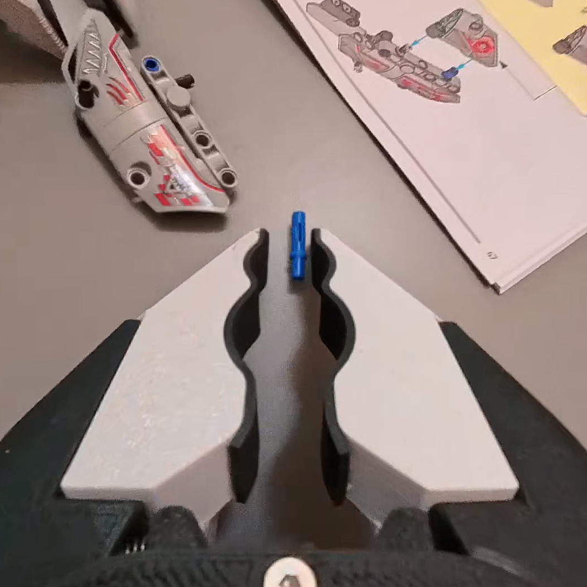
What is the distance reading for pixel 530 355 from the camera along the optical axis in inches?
6.08

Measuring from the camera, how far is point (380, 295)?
4.01 inches

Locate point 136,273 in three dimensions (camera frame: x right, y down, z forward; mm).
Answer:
(-54, -8, 155)

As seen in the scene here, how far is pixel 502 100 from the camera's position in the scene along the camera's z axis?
0.566 ft

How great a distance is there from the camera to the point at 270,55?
17.4 cm

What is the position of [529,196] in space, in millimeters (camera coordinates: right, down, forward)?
(87, -37, 165)

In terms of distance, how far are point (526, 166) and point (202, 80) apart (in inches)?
5.02

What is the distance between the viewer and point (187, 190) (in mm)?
148

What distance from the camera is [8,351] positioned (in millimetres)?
148

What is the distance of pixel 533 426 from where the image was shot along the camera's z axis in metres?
0.074

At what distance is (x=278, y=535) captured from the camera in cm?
14.1

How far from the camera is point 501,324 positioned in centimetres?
15.6

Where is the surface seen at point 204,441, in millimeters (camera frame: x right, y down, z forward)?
(-14, 22, 71)
